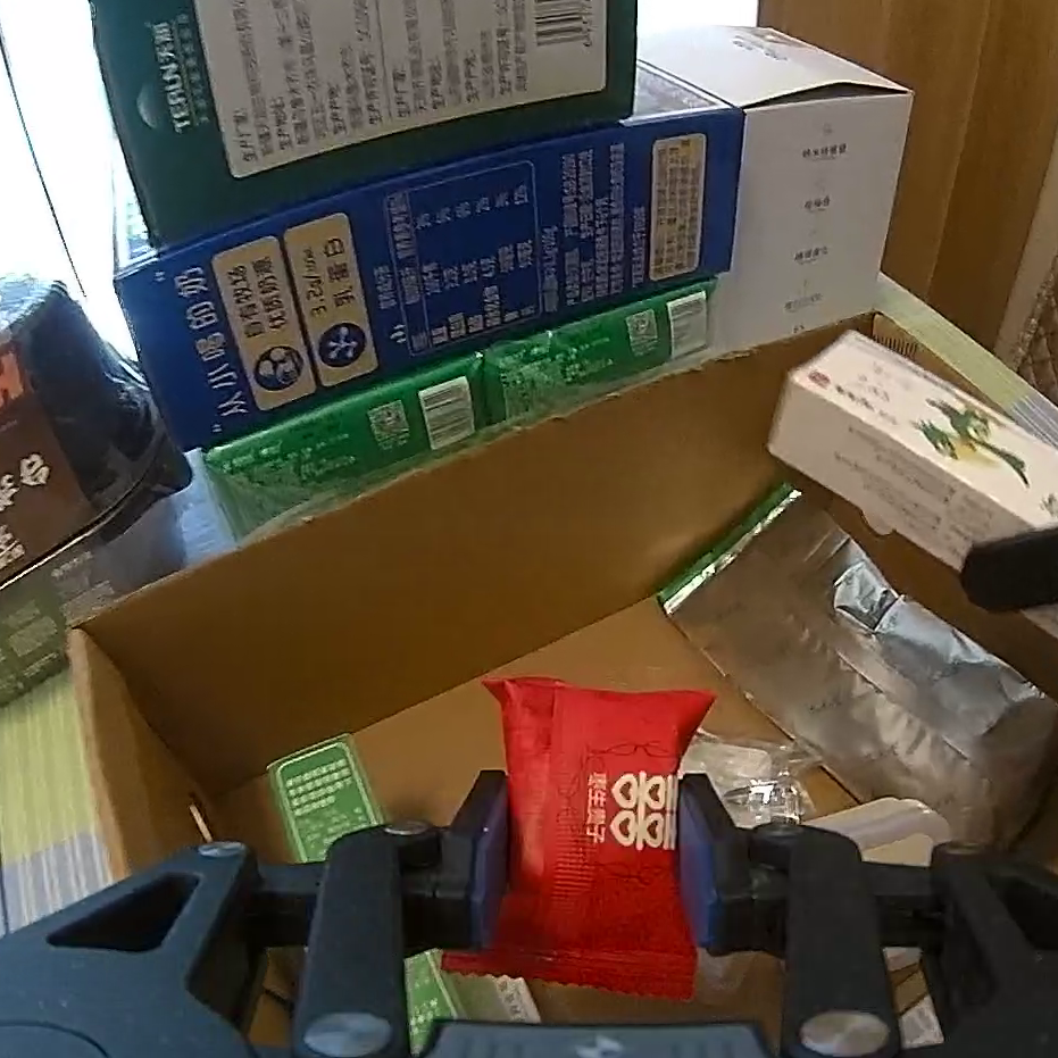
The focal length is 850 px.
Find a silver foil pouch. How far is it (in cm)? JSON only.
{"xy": [908, 710], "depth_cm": 30.9}
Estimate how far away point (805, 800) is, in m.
0.315
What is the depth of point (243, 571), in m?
0.256
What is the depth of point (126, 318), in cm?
27.0
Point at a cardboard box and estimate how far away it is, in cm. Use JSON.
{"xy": [308, 33], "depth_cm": 23.0}
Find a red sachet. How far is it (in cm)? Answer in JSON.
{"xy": [592, 910], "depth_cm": 13.8}
